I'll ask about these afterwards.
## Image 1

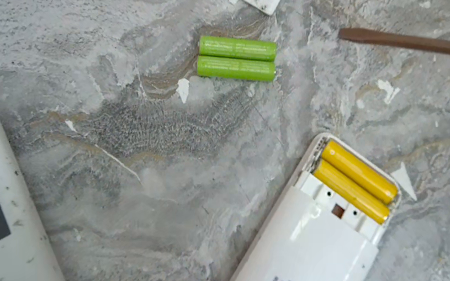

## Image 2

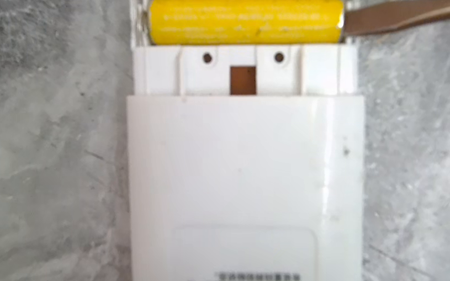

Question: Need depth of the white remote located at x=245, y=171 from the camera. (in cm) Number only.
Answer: 7.9

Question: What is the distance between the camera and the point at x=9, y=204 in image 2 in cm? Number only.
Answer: 10.7

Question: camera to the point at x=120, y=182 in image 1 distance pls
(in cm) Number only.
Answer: 20.0

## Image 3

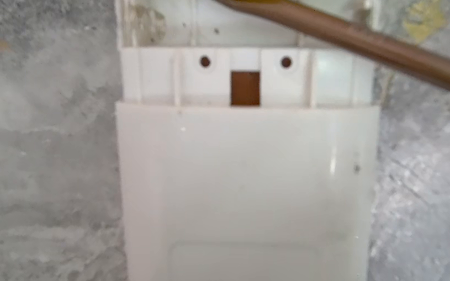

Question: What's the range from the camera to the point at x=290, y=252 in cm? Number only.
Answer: 7.6

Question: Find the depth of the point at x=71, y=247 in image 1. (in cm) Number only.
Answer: 19.5

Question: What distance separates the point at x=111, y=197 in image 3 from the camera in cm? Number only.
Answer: 9.7

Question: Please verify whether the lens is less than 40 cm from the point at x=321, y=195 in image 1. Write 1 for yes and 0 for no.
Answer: 1

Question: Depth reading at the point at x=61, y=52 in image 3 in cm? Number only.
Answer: 8.8

